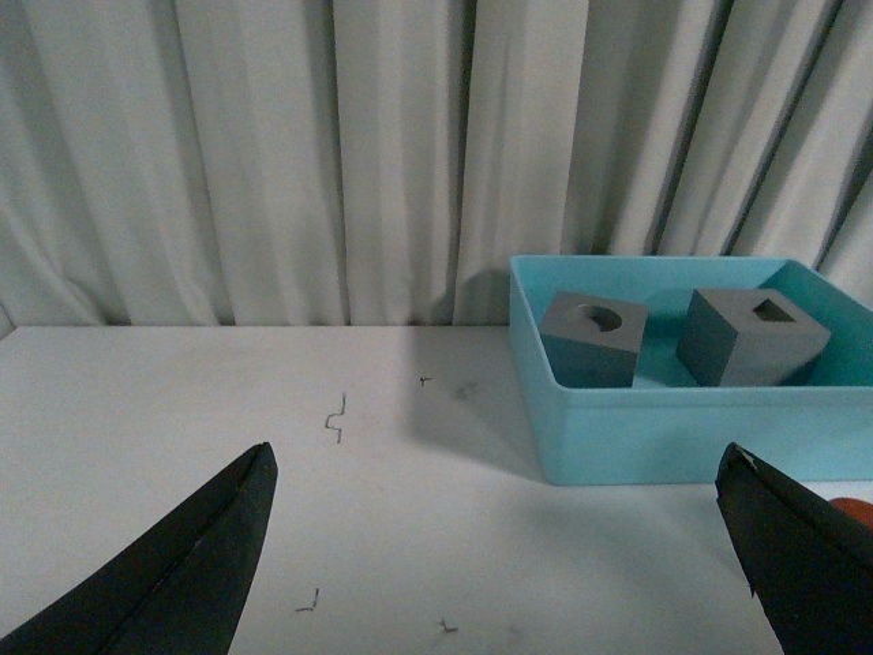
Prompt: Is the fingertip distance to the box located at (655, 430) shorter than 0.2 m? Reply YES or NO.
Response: NO

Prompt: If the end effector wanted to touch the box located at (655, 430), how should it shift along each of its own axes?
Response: 0.152 m right / 0.189 m down / 0.231 m forward

